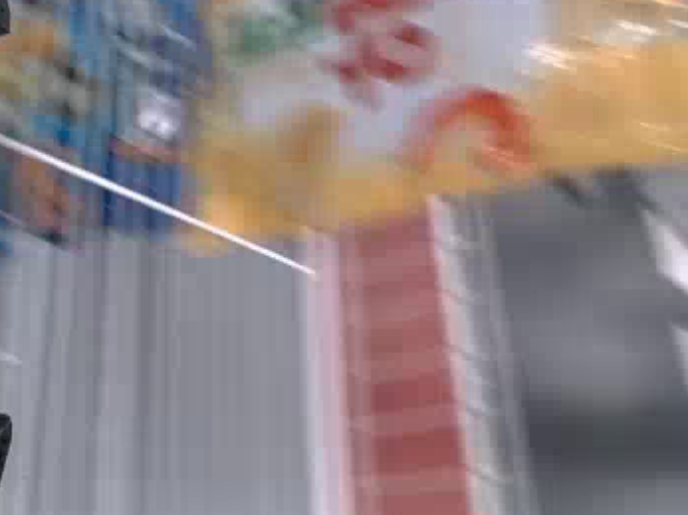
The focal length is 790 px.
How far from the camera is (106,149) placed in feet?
1.40

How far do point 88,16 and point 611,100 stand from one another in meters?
0.29

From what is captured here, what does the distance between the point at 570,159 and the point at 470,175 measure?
40 millimetres

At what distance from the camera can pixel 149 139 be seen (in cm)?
42.7

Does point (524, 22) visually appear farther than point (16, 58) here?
No

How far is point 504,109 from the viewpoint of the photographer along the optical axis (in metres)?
0.32

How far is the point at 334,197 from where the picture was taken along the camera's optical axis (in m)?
0.35

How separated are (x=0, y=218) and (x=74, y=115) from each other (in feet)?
0.24

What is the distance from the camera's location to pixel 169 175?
0.43 m

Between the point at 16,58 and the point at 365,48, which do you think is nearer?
the point at 365,48

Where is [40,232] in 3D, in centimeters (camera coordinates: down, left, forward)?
(-1.4, 17.2, 43.7)

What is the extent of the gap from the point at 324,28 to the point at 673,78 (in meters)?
0.15

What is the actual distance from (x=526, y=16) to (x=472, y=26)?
0.02m

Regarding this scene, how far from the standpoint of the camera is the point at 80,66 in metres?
0.43

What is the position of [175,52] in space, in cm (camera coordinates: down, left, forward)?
(-11.6, 9.5, 43.4)

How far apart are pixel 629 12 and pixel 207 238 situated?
21.3cm

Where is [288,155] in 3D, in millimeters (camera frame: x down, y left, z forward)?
(-47, 25, 354)

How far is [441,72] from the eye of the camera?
0.33 metres

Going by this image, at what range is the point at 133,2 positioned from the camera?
0.44 m

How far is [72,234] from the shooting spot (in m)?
0.43
